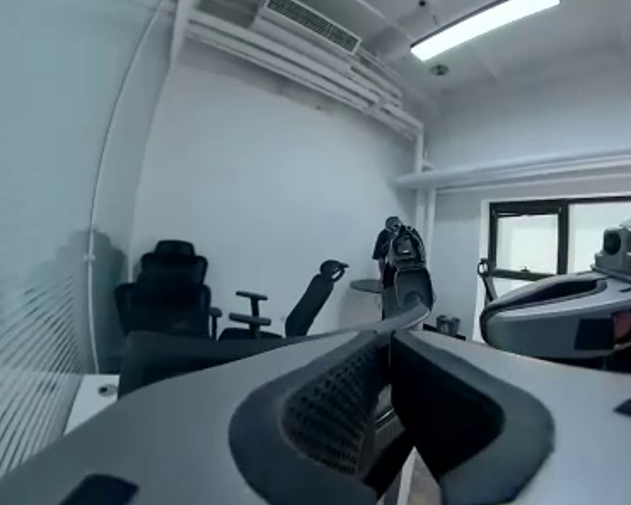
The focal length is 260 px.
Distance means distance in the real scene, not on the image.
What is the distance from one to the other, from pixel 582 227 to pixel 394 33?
2832 millimetres

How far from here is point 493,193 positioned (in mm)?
2448

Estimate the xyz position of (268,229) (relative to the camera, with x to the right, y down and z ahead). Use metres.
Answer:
(-0.435, -0.206, 2.425)

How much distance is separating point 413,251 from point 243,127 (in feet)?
6.402

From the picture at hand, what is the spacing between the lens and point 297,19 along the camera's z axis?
5.417 feet

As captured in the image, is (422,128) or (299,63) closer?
(299,63)

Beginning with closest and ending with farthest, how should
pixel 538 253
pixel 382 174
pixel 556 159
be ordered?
pixel 556 159
pixel 538 253
pixel 382 174

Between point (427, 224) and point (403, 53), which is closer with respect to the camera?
point (403, 53)

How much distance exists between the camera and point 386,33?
6.074 feet

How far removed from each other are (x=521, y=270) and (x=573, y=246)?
66.5cm

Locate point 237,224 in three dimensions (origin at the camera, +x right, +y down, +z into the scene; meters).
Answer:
(-0.682, -0.233, 2.288)

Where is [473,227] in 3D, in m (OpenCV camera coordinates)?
(1.866, -0.249, 2.681)

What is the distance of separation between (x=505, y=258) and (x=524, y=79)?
215.3 cm

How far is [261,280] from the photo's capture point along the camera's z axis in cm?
244.3

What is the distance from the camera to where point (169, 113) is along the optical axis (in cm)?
185.6

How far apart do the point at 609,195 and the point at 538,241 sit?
933mm

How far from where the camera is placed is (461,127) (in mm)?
2551

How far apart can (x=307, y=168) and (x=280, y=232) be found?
709 mm

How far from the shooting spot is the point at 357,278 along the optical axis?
2966mm

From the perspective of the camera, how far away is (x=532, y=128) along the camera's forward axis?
1821mm

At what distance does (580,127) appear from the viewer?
4.594 ft

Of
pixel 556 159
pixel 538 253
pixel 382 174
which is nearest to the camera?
pixel 556 159

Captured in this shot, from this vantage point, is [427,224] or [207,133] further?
[427,224]
